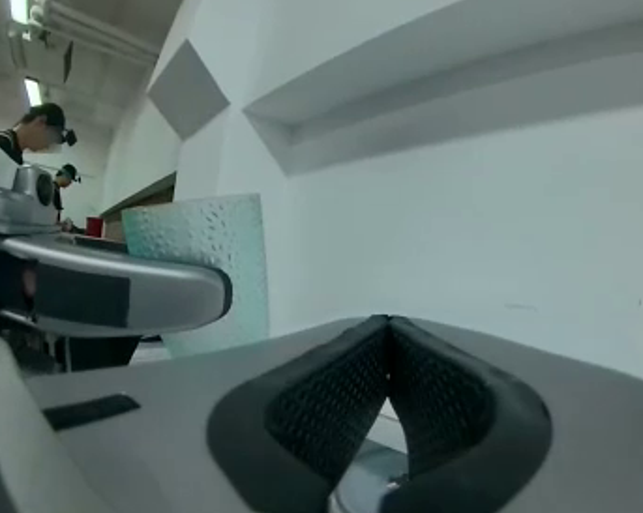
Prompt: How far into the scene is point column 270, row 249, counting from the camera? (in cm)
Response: 76.6 centimeters

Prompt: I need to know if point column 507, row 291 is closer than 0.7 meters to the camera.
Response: yes

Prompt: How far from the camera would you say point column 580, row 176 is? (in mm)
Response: 287 millimeters

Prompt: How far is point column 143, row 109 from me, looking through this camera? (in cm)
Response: 226.4 centimeters

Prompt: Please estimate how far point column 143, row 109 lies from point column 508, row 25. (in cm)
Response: 292.6 centimeters

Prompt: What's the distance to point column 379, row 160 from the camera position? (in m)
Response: 0.552 meters

